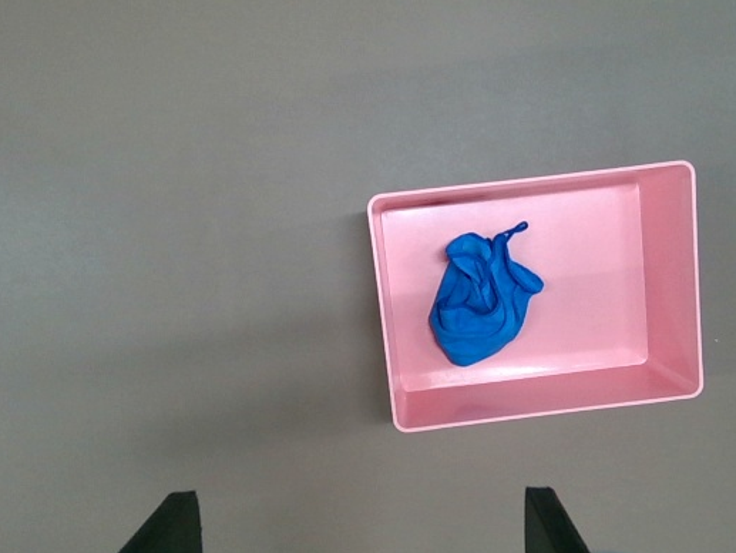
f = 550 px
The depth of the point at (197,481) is 67.3 centimeters.
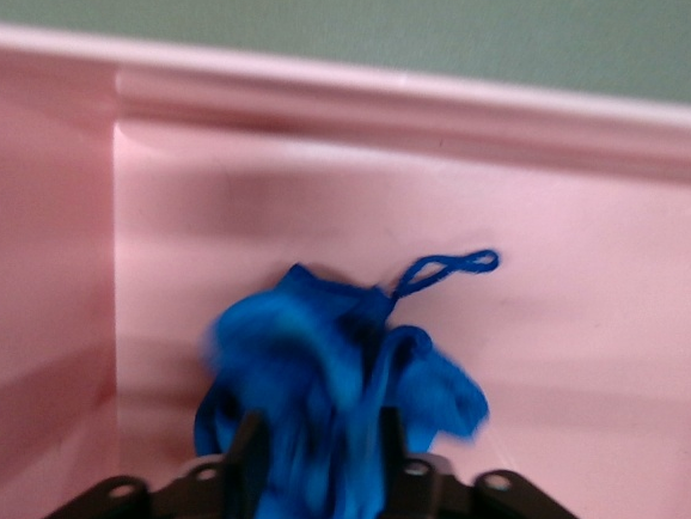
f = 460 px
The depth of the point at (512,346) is 20.7 centimeters.
